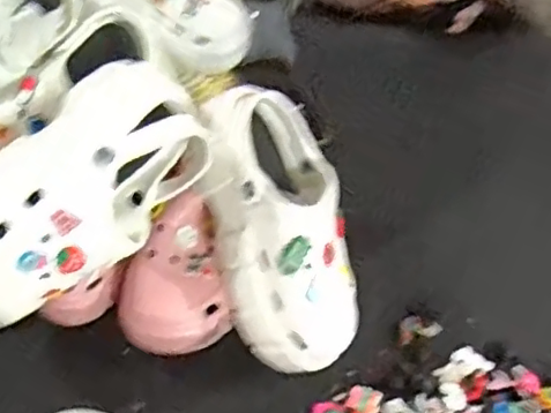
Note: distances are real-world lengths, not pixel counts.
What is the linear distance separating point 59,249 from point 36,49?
202 mm

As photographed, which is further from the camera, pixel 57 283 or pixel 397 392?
pixel 397 392

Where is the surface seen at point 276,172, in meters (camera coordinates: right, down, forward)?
(0.000, -0.031, 0.613)

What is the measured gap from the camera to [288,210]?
0.576 m

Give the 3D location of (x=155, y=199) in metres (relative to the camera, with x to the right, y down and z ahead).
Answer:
(-0.107, -0.007, 0.601)

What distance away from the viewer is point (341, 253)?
639mm

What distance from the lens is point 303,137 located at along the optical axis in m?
0.636

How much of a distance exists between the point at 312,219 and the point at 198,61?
0.356 metres

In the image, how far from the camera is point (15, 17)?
0.602 meters

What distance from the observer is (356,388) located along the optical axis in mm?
636

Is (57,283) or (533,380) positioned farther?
(533,380)

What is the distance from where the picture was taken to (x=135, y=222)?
59.9cm

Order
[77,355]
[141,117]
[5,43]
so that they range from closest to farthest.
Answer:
[141,117] < [5,43] < [77,355]

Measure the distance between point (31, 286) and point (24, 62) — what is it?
0.213 m

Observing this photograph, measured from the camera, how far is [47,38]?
0.630 meters

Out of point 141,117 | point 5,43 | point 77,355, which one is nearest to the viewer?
point 141,117

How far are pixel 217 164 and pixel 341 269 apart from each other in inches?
5.92

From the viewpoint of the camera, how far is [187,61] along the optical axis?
848 mm

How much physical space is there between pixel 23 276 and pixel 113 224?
0.085 metres

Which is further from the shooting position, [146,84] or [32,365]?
[32,365]

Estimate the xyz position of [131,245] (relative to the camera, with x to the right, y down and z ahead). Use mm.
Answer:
(-127, 34, 591)

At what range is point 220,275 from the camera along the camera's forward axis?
634 millimetres

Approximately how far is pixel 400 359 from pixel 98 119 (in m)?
0.361
